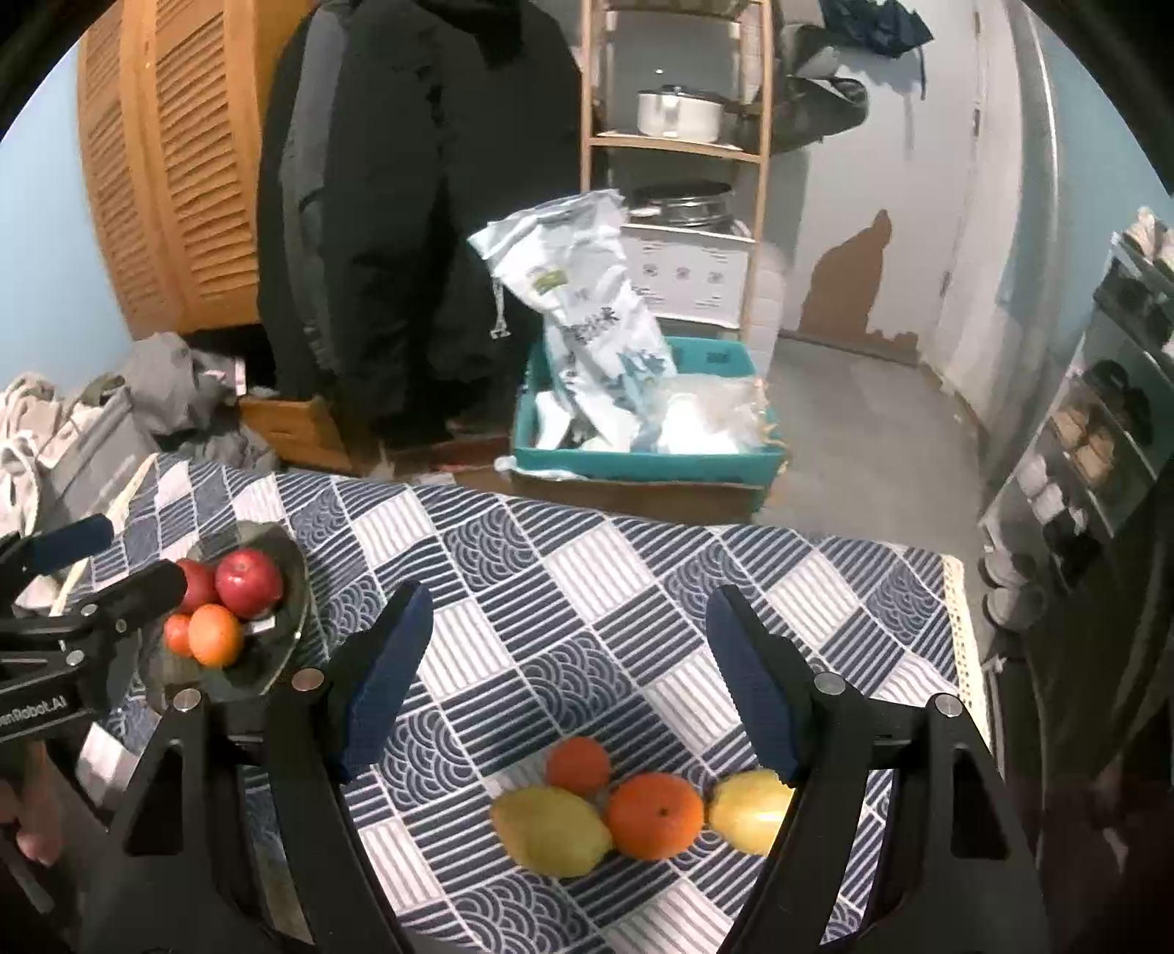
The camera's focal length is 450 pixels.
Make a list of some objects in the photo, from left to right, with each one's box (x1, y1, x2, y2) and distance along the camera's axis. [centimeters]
orange fruit: [188, 604, 244, 669]; 30.5 cm
red apple: [215, 548, 283, 619]; 34.2 cm
black jacket: [323, 0, 579, 429]; 44.7 cm
white plastic bag: [469, 190, 675, 451]; 53.8 cm
yellow pear: [490, 786, 613, 878]; 21.1 cm
teal plastic bin: [512, 337, 787, 506]; 54.3 cm
orange fruit: [546, 737, 611, 798]; 26.1 cm
orange fruit: [605, 773, 704, 861]; 22.0 cm
white pot: [637, 87, 724, 143]; 53.5 cm
white plastic bag: [649, 374, 776, 454]; 57.3 cm
yellow pear: [708, 769, 794, 856]; 21.5 cm

